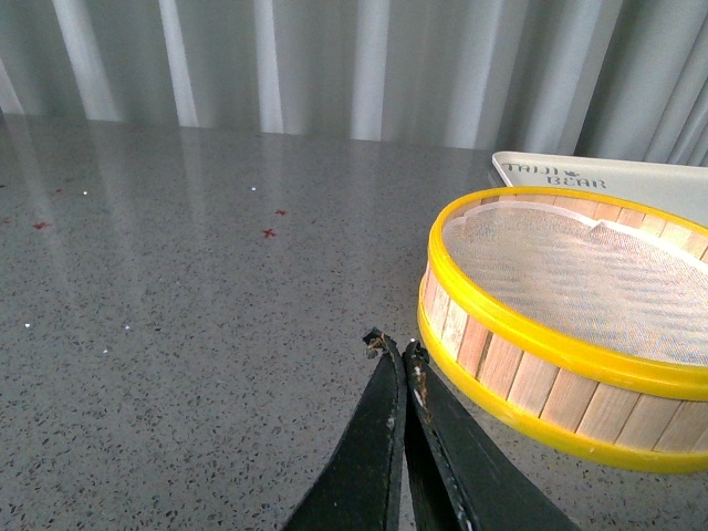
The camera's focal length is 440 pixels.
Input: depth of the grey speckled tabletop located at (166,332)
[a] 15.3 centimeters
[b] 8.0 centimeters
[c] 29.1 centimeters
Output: [c]
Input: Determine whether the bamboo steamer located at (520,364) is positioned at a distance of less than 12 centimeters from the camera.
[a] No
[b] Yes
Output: [a]
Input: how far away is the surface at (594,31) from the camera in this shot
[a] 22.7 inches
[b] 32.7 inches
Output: [a]
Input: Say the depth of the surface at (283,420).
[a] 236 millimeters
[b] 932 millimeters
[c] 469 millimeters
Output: [a]
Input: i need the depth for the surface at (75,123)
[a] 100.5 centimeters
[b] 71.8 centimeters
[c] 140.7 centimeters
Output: [b]
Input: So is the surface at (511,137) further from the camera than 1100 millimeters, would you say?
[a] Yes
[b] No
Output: [b]
